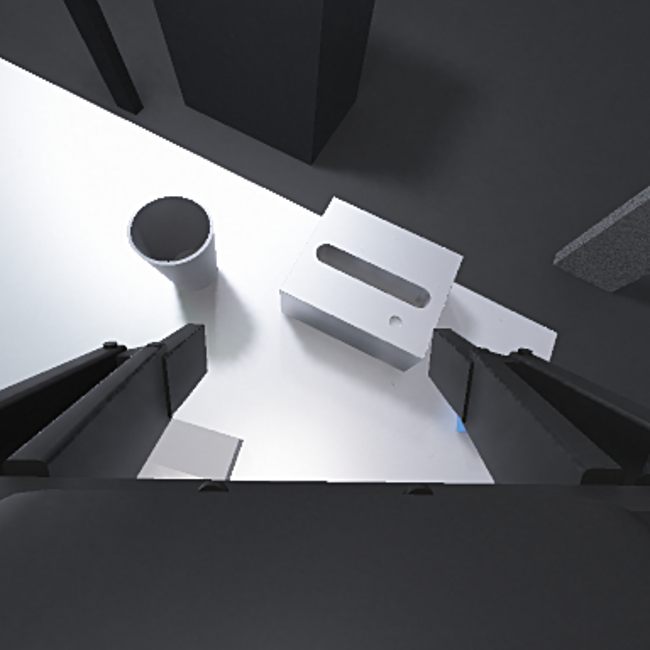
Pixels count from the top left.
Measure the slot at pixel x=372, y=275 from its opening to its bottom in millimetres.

39

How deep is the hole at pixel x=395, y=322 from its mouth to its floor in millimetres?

4

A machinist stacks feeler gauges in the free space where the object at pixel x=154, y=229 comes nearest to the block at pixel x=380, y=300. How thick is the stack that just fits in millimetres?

72

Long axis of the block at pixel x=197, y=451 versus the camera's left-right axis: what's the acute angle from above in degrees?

16

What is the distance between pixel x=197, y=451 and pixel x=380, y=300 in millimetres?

207

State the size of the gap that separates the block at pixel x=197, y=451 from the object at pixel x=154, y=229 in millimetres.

127

